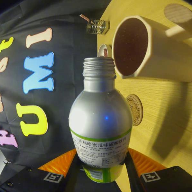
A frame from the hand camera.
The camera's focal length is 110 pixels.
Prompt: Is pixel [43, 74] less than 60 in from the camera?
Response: Yep.

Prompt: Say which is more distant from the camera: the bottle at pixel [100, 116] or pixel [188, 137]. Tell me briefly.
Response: Of the two, the bottle at pixel [100, 116] and pixel [188, 137], the farther is pixel [188, 137].

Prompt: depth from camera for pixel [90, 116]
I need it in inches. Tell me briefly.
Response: Pixel [90, 116] appears at a camera distance of 3.1 in.

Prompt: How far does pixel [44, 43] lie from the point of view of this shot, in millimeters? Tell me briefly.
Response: From where the picture was taken, pixel [44, 43] is about 708 mm away.

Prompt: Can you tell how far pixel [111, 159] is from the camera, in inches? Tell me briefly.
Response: The estimated depth of pixel [111, 159] from the camera is 3.4 in.

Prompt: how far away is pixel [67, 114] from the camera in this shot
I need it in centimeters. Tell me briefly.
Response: From where the picture was taken, pixel [67, 114] is about 75.9 cm away.

